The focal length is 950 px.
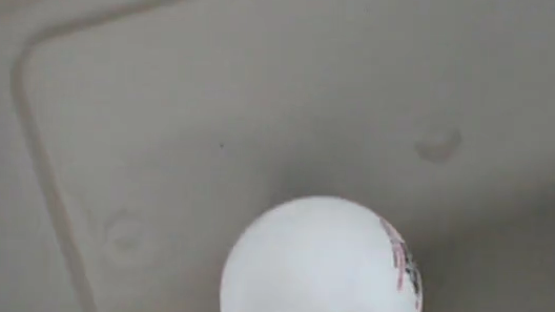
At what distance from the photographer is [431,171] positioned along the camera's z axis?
0.709 feet

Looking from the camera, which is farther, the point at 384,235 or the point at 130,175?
the point at 130,175

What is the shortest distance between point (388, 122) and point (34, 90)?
0.08 metres

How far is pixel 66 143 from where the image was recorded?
0.21m

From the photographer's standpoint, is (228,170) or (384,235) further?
(228,170)

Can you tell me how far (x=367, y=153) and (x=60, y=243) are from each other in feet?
0.23

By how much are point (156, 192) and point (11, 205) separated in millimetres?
32

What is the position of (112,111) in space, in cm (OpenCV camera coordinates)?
(-3.7, -1.0, 21.5)

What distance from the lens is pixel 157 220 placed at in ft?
0.69

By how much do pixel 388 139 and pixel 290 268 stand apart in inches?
2.16

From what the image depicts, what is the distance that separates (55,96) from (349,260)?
0.274 ft

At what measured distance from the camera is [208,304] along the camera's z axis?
207 millimetres

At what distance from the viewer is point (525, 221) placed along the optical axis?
0.705 feet

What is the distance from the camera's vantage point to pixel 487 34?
224 mm

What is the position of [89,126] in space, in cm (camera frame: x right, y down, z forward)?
(-4.2, -0.7, 21.4)

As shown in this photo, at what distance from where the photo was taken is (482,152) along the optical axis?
0.22 m

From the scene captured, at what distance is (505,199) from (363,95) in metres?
0.04

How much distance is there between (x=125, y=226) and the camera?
0.21 meters

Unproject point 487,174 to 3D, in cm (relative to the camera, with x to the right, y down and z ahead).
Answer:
(4.8, 0.4, 21.7)

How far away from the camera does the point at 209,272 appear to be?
0.684ft

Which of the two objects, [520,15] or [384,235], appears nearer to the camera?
[384,235]
